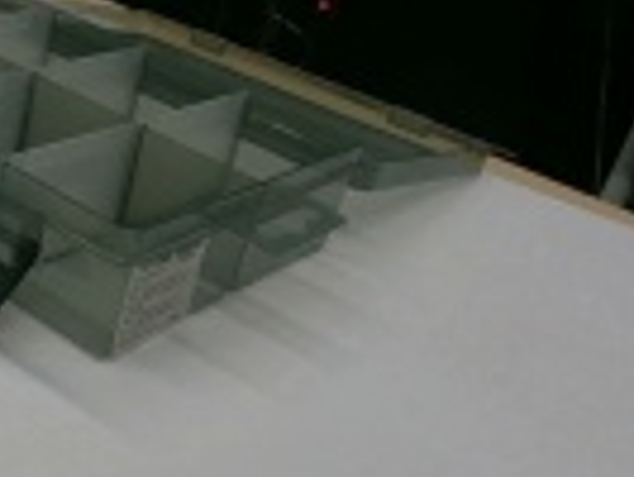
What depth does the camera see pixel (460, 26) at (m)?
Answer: 2.082 m
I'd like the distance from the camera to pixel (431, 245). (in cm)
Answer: 41.2 cm
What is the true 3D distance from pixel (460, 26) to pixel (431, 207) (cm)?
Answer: 169.4 cm
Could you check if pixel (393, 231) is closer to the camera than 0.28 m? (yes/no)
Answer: no
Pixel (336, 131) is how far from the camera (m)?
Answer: 0.369 m
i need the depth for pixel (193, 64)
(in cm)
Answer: 39.7 cm
